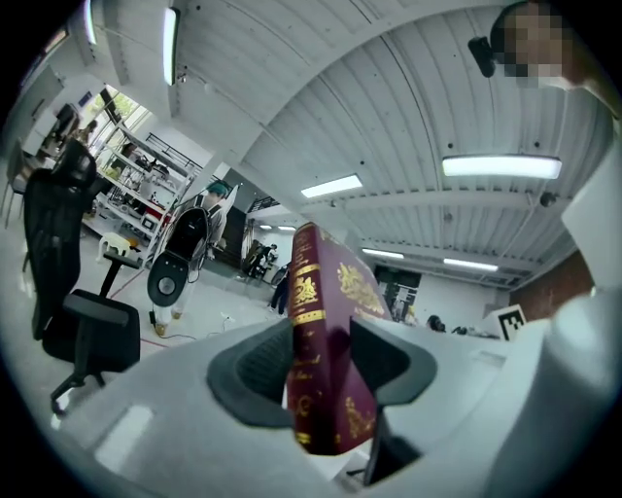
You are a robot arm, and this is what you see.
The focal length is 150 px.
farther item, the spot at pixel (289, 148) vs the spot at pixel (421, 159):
spot at pixel (289, 148)
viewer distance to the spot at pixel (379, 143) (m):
1.49
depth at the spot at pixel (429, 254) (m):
3.11
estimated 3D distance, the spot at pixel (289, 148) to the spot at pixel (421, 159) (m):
1.95
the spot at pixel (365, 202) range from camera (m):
2.52
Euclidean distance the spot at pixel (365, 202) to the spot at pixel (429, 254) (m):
2.19
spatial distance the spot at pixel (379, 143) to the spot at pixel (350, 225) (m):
2.54
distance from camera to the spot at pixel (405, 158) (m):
1.51
